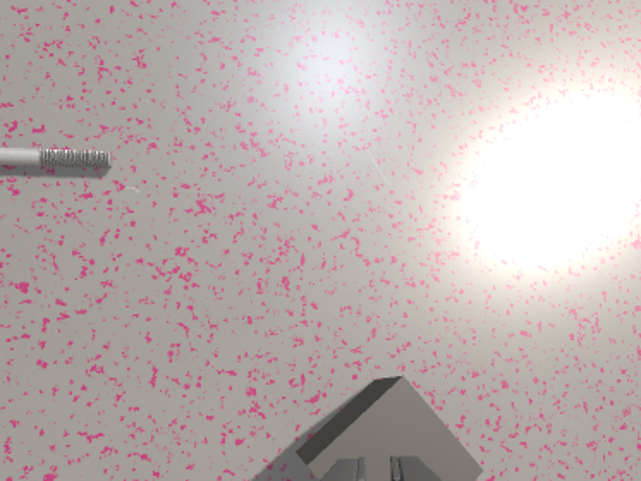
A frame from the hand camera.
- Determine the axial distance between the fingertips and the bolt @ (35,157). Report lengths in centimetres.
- roughly 3.9 centimetres
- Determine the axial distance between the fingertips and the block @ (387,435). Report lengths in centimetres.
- roughly 1.7 centimetres
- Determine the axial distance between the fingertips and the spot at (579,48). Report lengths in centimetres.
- roughly 11.3 centimetres
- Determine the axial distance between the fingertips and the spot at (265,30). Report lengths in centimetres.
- roughly 7.6 centimetres
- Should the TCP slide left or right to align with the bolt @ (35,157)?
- left
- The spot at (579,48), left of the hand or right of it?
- right
